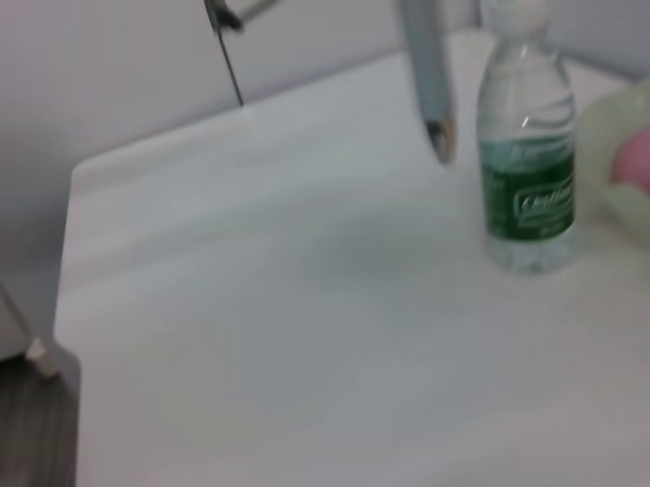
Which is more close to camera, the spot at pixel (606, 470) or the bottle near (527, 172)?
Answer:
the spot at pixel (606, 470)
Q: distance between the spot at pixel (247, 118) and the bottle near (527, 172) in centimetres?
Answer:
~51.0 centimetres
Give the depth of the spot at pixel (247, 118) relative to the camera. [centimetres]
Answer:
~81.7 centimetres
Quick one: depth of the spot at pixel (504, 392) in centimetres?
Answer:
~34.8 centimetres
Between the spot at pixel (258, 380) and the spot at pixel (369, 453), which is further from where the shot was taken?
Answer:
the spot at pixel (258, 380)
